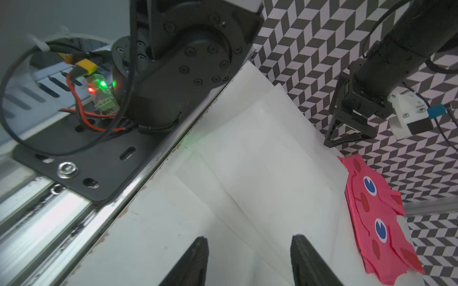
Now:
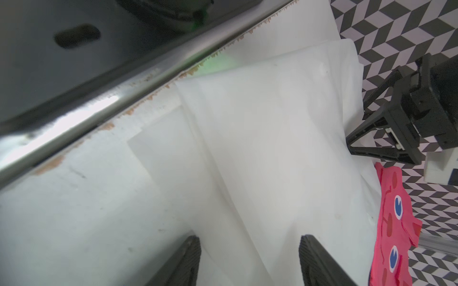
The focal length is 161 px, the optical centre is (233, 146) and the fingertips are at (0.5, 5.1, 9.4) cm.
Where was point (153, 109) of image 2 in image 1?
[174, 161]
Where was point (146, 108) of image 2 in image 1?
[169, 163]
